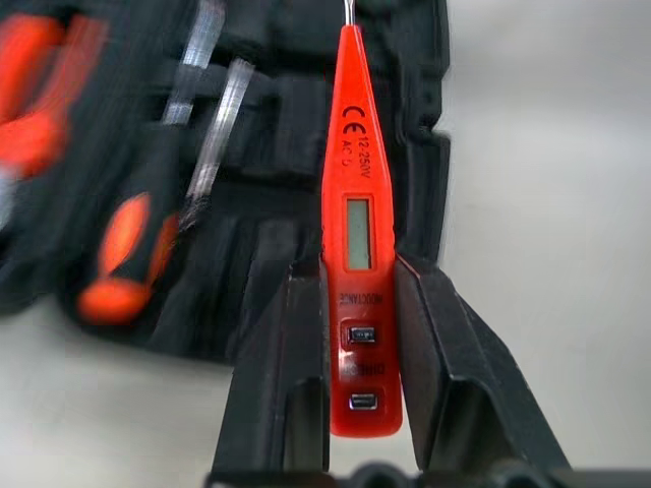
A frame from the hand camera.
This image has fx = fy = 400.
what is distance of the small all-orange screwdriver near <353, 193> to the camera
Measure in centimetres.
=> ~9.4 centimetres
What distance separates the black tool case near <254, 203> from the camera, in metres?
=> ~0.160 metres
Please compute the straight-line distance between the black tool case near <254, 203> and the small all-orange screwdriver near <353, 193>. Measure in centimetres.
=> ~7.4 centimetres
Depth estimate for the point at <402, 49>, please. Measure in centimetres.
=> ~18.9 centimetres
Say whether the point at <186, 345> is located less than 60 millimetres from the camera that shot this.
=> No
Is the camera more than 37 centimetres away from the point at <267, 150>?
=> No
